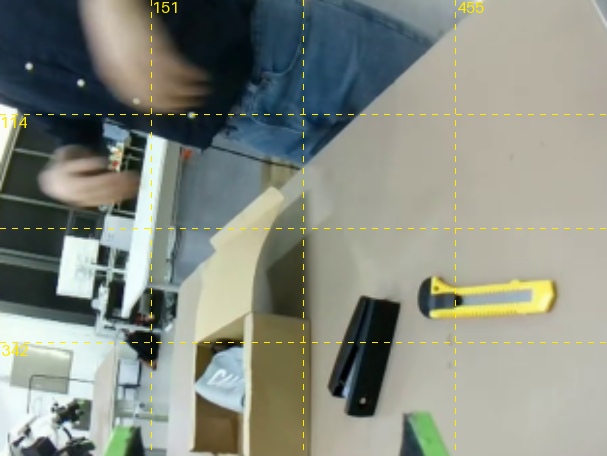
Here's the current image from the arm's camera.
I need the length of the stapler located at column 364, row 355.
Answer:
11.9 centimetres
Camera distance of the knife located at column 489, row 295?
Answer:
36.0 centimetres
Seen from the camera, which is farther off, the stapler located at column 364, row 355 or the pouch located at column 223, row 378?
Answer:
the pouch
